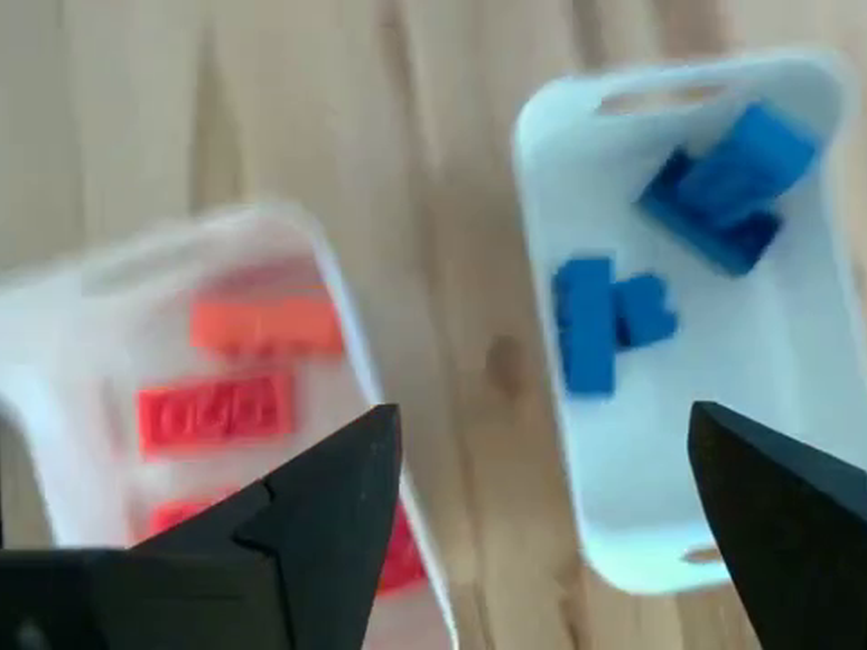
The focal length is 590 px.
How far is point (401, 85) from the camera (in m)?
0.302
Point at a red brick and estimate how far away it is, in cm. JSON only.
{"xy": [179, 398], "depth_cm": 27.0}
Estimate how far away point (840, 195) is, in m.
0.308
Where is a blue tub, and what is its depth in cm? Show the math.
Location: (701, 271)
Edges: (547, 350), (855, 288)
Size in pixels = sqrt((855 - 547)^2 + (350 - 288)^2) = 314 px
Real size ≈ 14.9 cm
Distance = focal length * real size / size in pixels = 590 * 14.9 / 314 = 28.0 cm
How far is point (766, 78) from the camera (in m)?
0.245
